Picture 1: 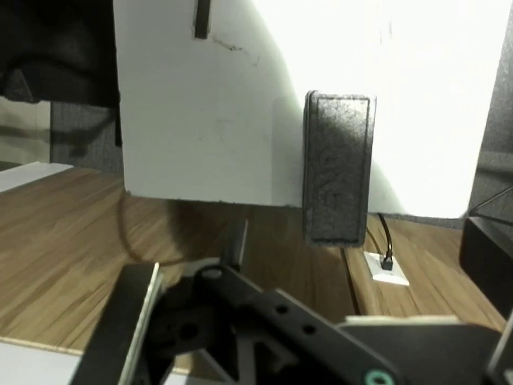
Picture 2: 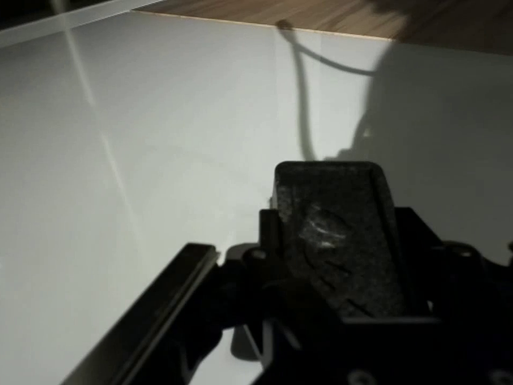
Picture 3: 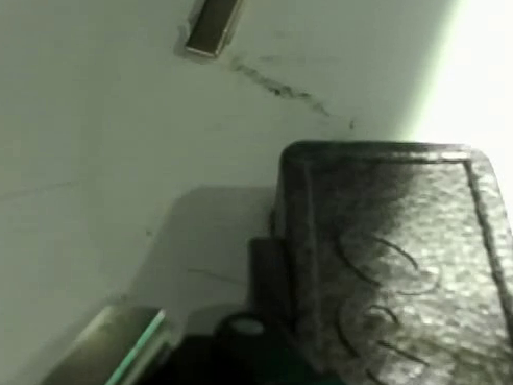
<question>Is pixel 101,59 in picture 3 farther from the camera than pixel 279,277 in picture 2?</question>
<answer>yes</answer>
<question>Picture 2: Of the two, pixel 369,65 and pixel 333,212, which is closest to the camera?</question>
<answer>pixel 333,212</answer>
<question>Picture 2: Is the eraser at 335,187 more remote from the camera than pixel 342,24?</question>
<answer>no</answer>
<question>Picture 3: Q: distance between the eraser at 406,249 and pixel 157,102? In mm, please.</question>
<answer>about 95 mm</answer>
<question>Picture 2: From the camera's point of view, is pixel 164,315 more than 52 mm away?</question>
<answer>yes</answer>
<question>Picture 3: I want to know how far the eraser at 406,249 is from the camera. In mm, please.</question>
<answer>about 153 mm</answer>
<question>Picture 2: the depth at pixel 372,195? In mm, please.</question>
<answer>about 158 mm</answer>
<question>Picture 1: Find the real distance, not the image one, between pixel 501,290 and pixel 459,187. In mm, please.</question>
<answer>about 214 mm</answer>
